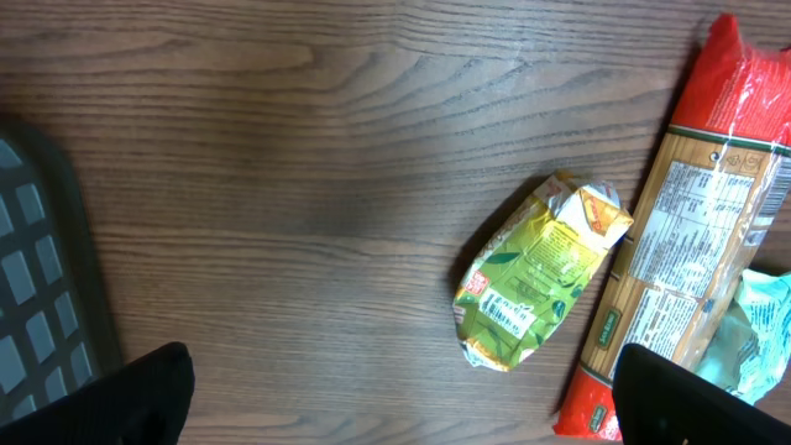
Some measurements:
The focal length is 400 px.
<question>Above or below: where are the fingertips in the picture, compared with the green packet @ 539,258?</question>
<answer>Below.</answer>
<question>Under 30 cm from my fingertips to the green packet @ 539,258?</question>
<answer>Yes.</answer>
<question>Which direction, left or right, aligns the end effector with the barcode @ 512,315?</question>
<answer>Right.</answer>
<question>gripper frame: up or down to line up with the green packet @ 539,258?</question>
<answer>Down.</answer>
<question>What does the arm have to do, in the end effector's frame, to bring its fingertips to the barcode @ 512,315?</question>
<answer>Right 7.5 cm, down 9.7 cm and forward 13.8 cm.</answer>
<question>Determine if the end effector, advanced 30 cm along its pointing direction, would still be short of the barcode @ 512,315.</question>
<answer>No.</answer>
